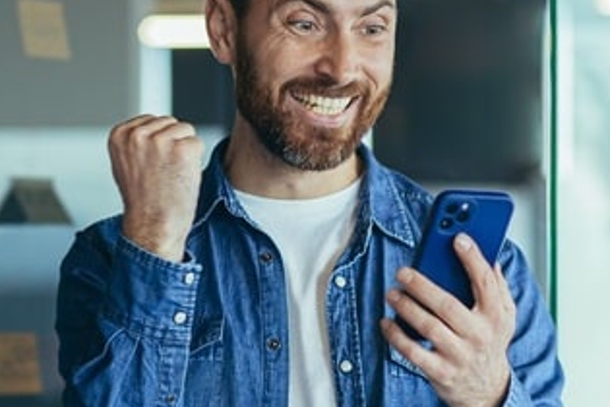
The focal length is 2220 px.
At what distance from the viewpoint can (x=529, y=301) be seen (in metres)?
1.95

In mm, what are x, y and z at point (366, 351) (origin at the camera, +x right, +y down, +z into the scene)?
(53, 127, 1907)

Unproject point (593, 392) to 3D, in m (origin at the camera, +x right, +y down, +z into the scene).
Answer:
(0.44, 0.29, 3.40)

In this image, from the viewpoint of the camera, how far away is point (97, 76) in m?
5.41

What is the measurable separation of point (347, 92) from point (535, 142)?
7.88m

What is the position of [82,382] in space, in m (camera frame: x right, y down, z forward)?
(-0.18, 0.15, 1.83)

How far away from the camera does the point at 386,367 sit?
1.90 metres

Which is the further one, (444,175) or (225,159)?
(444,175)

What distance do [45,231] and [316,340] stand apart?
290 cm

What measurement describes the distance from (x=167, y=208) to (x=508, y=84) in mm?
7951

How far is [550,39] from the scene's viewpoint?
7.32ft

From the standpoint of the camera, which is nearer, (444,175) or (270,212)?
(270,212)

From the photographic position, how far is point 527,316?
76.4 inches

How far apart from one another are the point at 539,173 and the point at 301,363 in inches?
225

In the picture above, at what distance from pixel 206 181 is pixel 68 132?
303 cm

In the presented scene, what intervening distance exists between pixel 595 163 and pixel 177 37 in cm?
109

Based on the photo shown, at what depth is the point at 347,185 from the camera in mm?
1965

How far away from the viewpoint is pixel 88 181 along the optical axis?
446cm

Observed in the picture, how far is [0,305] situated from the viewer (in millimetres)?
5108

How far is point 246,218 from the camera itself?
1.95m

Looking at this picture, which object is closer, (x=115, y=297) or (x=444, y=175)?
(x=115, y=297)
